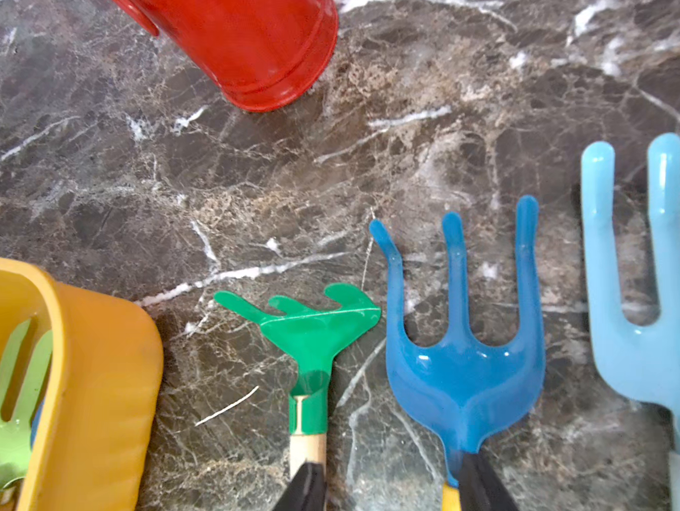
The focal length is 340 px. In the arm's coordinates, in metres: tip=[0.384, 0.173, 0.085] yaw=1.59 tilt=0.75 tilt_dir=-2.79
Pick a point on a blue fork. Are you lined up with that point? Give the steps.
Blue fork: at (465, 385)
Going straight down, the gripper lands at: (437, 440)
Offset right in the picture ~ 0.015 m
Offset up in the picture ~ 0.025 m
Picture right, in the arm's axes = (cos(yaw), sin(yaw)) = (cos(1.59), sin(1.59)) = (-0.019, 1.000)
Picture up, in the arm's axes = (-sin(yaw), cos(yaw)) = (-1.000, -0.019)
Move = offset right * picture right + offset up * picture up = 0.015 * (-0.019, 1.000) + 0.025 * (-1.000, -0.019) = (-0.025, 0.015) m
Goal = tip + move = (0.384, 0.173) + (-0.025, 0.015) = (0.359, 0.188) m
Length of the move = sqrt((-0.025)**2 + 0.015**2) = 0.029 m
Lined up (within 0.02 m)? 0.029 >= 0.02, so no
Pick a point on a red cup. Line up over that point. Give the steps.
Red cup: at (255, 30)
Going straight down, the gripper lands at: (437, 440)
Offset right in the picture ~ -0.080 m
Offset up in the picture ~ 0.192 m
Picture right, in the arm's axes = (cos(yaw), sin(yaw)) = (cos(1.59), sin(1.59)) = (-0.019, 1.000)
Picture up, in the arm's axes = (-sin(yaw), cos(yaw)) = (-1.000, -0.019)
Move = offset right * picture right + offset up * picture up = -0.080 * (-0.019, 1.000) + 0.192 * (-1.000, -0.019) = (-0.190, -0.084) m
Goal = tip + move = (0.384, 0.173) + (-0.190, -0.084) = (0.194, 0.089) m
Length of the move = sqrt((-0.190)**2 + (-0.084)**2) = 0.208 m
Lined up already (within 0.02 m)? 0.208 >= 0.02, so no
